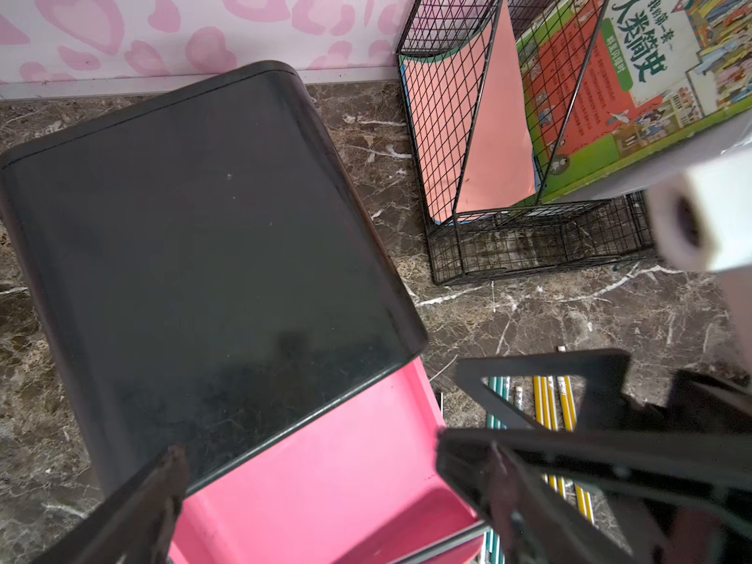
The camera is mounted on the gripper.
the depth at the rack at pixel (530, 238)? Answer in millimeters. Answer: The rack sits about 412 mm away.
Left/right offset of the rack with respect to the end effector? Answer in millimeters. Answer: Something like 256 mm to the right.
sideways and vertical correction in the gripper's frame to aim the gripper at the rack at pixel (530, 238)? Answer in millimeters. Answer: It's 256 mm to the right and 50 mm down in the gripper's frame.
